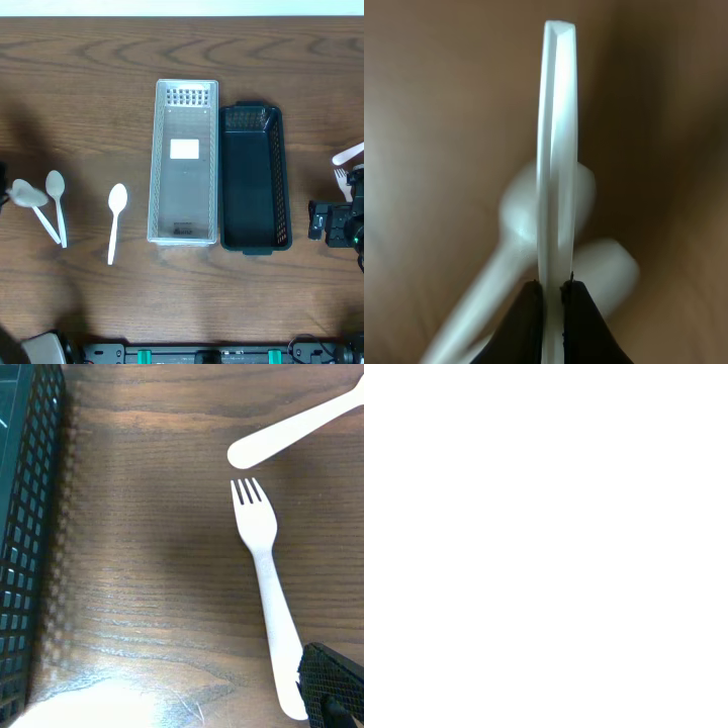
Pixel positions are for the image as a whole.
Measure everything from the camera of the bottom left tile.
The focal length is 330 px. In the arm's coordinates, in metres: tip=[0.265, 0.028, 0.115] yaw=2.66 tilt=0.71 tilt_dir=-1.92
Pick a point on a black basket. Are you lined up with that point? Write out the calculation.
Black basket: at (28, 516)
Spot straight below the gripper: (164, 649)
Error right in the picture ≈ -0.081 m
Error up in the picture ≈ 0.079 m
Picture right, in the arm's axes = (cos(yaw), sin(yaw)) = (cos(2.66), sin(2.66)) = (-0.886, 0.463)
Picture up, in the arm's axes = (-sin(yaw), cos(yaw)) = (-0.463, -0.886)
Move = error right · picture right + error up · picture up = -0.081 · (-0.886, 0.463) + 0.079 · (-0.463, -0.886) = (0.035, -0.107) m
Goal = tip + move = (0.265, 0.028) + (0.035, -0.107) = (0.300, -0.079) m
Distance to move = √(0.035² + (-0.107)²) = 0.113 m
Lined up (within 0.02 m)? 0.113 ≥ 0.02, so no
